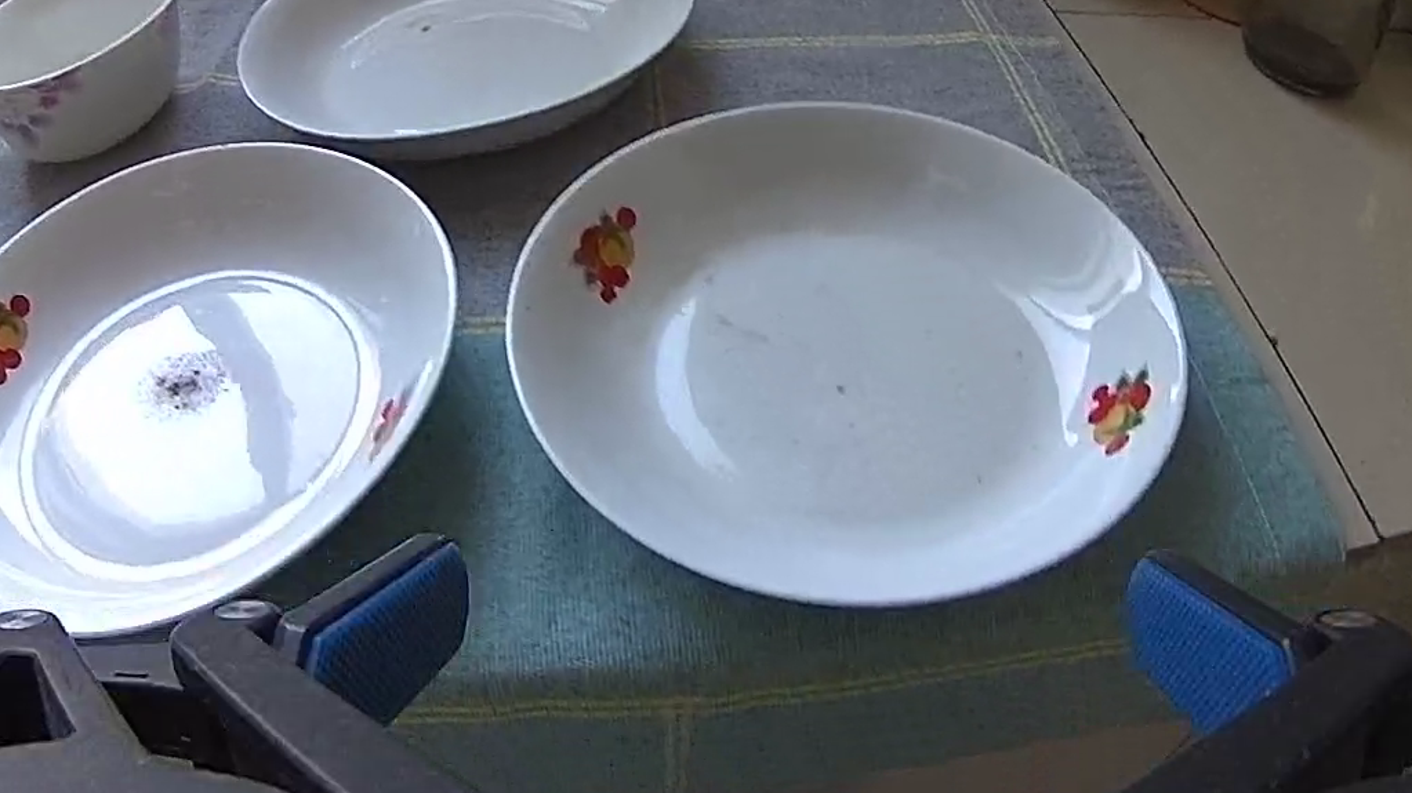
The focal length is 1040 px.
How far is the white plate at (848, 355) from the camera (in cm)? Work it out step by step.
Actual span ≈ 17.7 cm
Opposite edges: (510, 355), (1184, 355)
Span in pixels = 1184 - 510 = 674 px
Depth = focal length × actual span / span in pixels = 1040 × 17.7 / 674 = 27.3 cm
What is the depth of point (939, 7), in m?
0.458
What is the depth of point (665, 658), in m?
0.230
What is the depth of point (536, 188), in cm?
34.7
